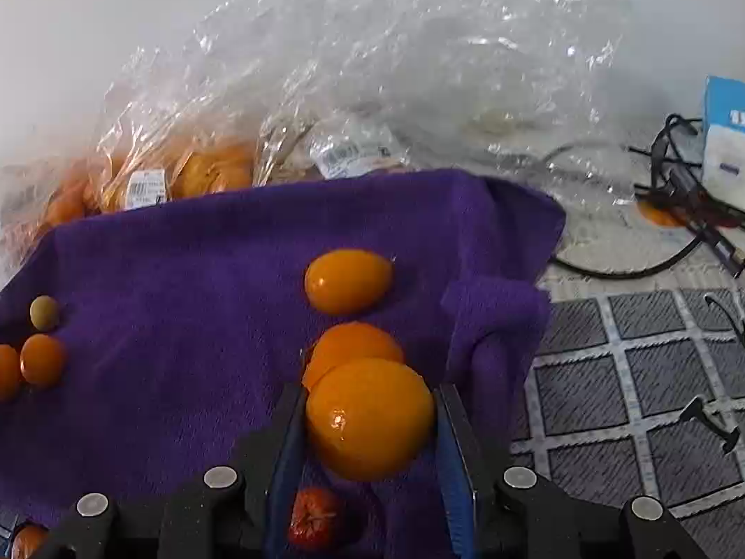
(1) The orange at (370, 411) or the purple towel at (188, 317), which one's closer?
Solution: orange
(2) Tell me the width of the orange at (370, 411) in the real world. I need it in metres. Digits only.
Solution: 0.033
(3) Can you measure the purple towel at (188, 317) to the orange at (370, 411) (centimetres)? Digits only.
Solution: 16.6
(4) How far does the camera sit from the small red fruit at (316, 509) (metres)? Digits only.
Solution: 0.129
